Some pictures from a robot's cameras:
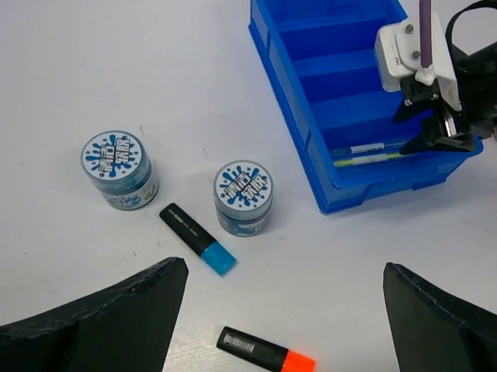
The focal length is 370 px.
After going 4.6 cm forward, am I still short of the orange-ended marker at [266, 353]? Yes.
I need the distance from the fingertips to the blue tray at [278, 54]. I'd put it at 37.9 cm.
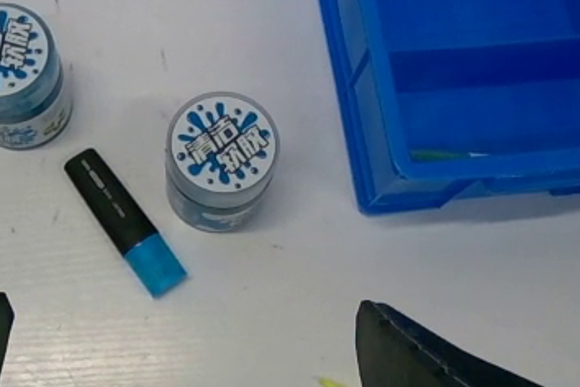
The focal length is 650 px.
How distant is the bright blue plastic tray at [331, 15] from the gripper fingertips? I'd put it at 34.7 cm.
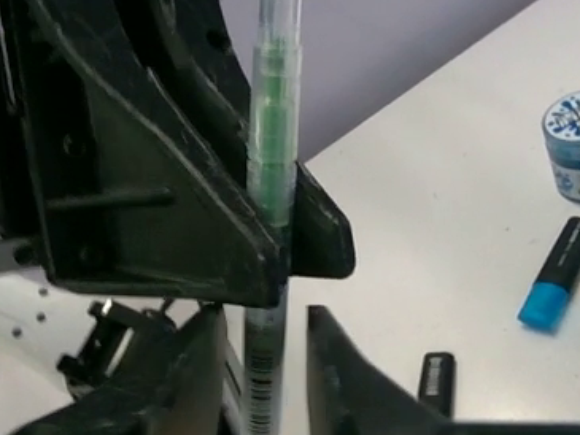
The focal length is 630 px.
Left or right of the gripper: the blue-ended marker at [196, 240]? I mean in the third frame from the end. I'm going with left.
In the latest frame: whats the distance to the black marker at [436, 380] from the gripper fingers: Estimated at 34.3 cm.
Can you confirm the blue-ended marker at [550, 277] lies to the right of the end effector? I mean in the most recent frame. Yes.
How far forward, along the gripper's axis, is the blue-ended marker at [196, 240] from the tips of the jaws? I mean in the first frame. Approximately 17.1 cm.
